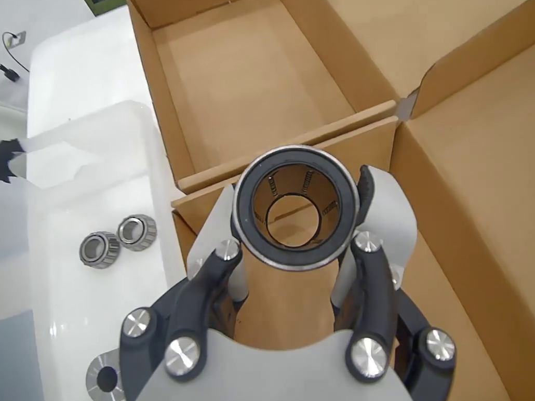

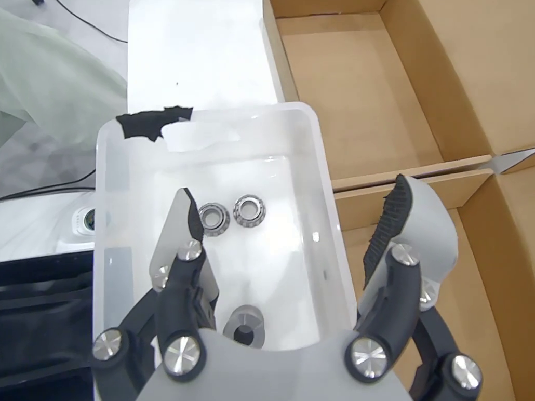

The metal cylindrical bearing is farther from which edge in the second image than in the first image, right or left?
Left.
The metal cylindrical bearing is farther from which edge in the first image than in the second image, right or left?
Right.
